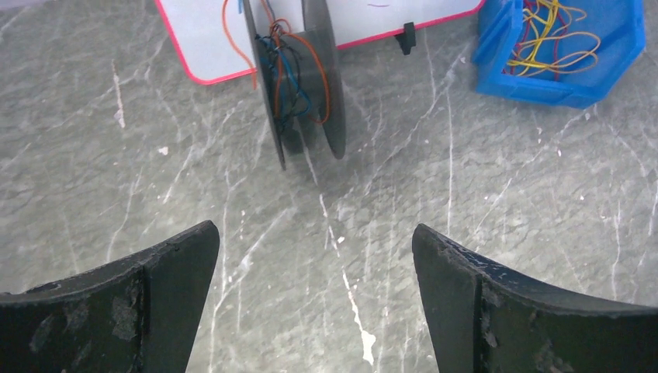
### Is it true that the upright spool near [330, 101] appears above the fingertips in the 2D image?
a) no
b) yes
b

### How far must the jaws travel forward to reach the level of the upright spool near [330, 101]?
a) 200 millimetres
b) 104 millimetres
a

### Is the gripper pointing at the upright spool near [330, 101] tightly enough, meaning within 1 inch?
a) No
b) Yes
a

